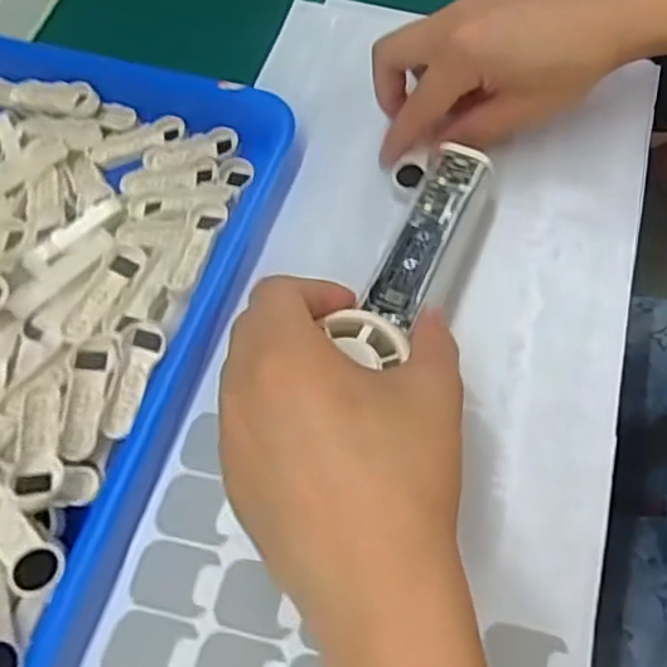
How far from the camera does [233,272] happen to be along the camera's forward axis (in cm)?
37.1

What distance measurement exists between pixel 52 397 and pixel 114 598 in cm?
8.7

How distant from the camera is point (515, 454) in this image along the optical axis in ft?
1.062

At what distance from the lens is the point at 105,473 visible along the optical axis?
358 mm

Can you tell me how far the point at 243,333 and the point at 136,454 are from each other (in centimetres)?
11.0

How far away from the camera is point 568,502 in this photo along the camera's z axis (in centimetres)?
31.2

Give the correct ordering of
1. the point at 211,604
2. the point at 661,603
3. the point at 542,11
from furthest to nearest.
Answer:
the point at 661,603
the point at 211,604
the point at 542,11

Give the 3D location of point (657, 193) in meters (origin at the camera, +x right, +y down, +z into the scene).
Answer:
(0.476, -0.201, 0.947)

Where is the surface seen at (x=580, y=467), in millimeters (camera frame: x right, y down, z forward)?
(111, 57, 315)

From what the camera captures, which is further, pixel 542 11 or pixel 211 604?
pixel 211 604

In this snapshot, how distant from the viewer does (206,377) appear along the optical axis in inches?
14.34

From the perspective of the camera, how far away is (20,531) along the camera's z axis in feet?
1.116

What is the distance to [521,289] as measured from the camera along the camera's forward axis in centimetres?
34.4

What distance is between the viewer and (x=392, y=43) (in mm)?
331

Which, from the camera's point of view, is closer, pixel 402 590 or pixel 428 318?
pixel 402 590

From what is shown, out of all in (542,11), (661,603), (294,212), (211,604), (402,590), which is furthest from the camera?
(661,603)

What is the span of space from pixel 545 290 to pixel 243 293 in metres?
0.148

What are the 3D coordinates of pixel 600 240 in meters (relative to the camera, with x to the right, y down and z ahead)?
(0.137, -0.047, 0.340)

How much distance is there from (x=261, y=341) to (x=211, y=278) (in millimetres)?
119

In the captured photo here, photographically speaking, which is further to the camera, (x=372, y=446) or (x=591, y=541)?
(x=591, y=541)

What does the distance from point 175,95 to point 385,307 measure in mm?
191

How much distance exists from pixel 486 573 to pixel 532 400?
0.238 feet

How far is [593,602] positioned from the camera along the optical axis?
0.989 feet
